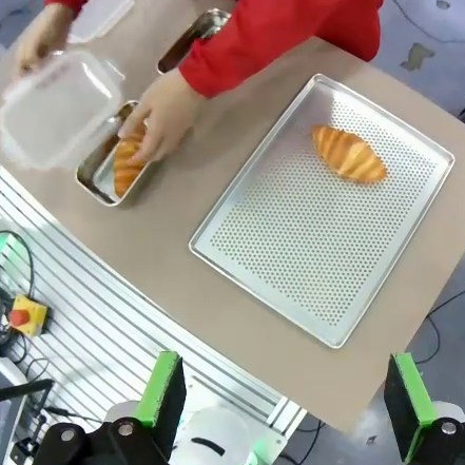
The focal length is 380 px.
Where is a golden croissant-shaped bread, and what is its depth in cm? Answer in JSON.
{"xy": [346, 154], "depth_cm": 60.9}
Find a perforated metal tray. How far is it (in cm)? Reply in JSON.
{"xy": [311, 239], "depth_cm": 63.7}
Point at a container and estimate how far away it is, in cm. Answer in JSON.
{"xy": [210, 22], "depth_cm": 67.3}
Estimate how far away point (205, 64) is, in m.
0.47
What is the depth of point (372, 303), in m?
0.62
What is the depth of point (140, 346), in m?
0.76
